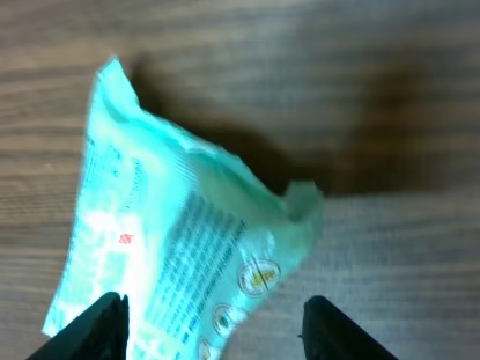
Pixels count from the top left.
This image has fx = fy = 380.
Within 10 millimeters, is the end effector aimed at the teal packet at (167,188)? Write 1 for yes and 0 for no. 0
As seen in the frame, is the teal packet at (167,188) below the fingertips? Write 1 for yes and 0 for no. 0
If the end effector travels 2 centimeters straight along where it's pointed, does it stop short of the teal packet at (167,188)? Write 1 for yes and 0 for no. 1
